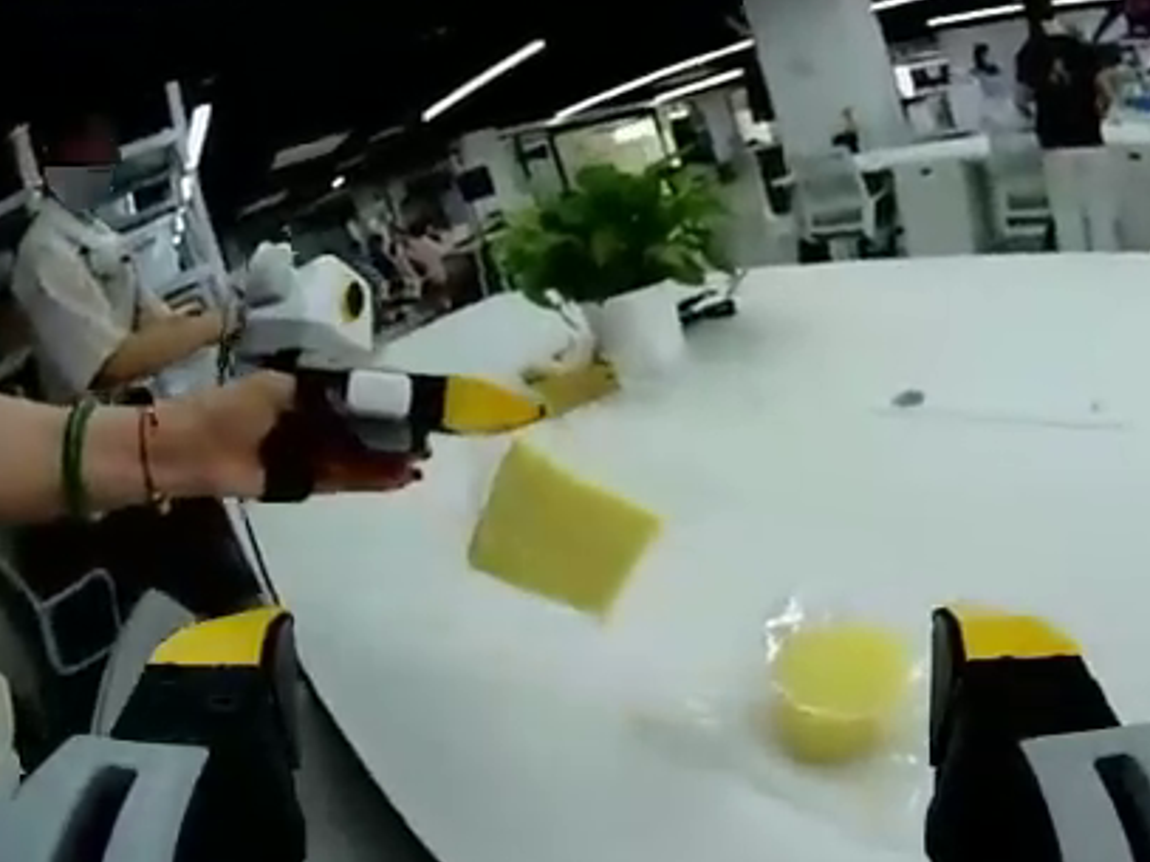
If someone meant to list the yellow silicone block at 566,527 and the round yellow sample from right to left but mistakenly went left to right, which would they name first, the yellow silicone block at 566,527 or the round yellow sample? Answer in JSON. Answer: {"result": "the yellow silicone block"}
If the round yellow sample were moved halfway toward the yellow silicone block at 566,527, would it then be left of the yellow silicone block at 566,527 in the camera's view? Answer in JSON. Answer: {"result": "no"}
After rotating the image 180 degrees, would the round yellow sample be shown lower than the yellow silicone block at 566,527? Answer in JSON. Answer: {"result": "no"}
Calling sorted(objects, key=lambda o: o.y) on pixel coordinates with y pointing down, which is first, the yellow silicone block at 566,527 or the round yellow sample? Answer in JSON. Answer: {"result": "the yellow silicone block"}
